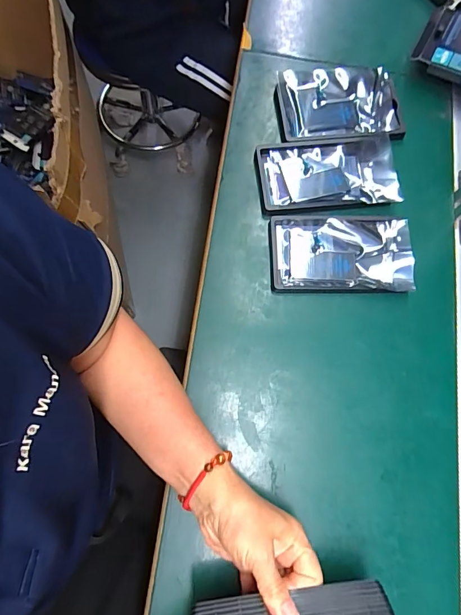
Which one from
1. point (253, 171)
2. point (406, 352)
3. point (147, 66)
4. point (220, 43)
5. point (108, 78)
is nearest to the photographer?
point (406, 352)

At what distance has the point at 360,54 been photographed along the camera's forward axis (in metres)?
0.560

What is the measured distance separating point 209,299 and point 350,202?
0.211 m

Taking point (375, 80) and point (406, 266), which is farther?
point (375, 80)

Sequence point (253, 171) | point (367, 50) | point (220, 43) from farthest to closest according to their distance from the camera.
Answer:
point (220, 43), point (367, 50), point (253, 171)

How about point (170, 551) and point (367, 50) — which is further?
point (367, 50)

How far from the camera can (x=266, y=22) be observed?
1.897ft

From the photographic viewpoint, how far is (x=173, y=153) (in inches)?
49.95

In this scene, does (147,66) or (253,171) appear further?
(147,66)

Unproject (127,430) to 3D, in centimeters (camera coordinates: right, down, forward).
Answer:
(-9.8, 11.7, 38.3)

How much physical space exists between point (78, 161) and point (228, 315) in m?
0.395

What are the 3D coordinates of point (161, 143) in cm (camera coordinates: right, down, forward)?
(-21.1, -50.3, 122.9)

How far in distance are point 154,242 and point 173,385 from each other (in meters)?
0.866

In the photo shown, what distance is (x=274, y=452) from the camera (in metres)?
0.417

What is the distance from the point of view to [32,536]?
0.256 m

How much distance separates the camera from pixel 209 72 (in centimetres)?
85.3

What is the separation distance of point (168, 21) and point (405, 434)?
82.6cm

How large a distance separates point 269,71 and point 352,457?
0.491 meters

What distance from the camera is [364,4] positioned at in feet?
1.909

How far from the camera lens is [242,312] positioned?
18.10 inches

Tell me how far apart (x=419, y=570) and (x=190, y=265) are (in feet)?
3.057

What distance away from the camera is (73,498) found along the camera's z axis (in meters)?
0.301

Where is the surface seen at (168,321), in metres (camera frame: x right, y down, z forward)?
(-0.165, 0.038, 1.076)
